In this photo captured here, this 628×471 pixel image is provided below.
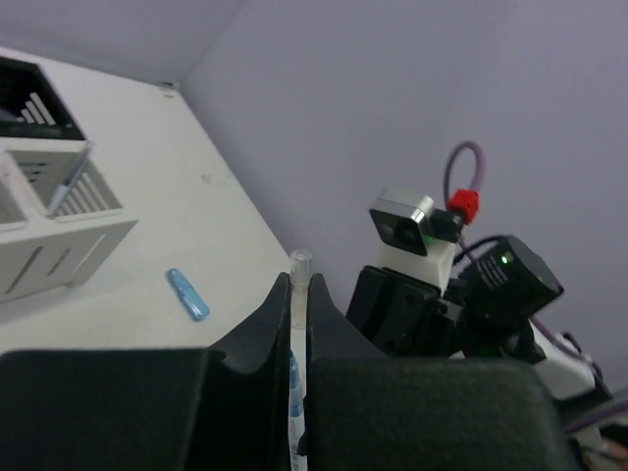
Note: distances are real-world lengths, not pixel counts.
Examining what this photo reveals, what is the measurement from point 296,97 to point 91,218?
564 millimetres

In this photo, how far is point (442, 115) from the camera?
0.70 metres

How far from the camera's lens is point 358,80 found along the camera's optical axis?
754 millimetres

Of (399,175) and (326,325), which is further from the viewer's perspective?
(399,175)

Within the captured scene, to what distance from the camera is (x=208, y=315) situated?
56.5 cm

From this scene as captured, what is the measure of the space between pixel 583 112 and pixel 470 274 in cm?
46.9

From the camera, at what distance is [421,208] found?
0.824ft

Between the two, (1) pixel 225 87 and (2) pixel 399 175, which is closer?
(2) pixel 399 175

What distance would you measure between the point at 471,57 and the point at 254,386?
0.75 metres

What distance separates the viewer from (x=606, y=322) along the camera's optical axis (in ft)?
2.07

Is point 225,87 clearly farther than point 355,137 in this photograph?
Yes

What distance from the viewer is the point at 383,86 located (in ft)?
2.41

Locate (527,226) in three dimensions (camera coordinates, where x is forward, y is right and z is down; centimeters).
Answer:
(66.2, 36.1, -2.1)

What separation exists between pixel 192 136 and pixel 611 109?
765 millimetres

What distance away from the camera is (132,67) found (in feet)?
2.62

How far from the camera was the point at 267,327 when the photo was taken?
0.09 meters

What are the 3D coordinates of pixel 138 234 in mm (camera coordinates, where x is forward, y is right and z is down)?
(556, -265, -6)

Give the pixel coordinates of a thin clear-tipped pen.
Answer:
[299,263]
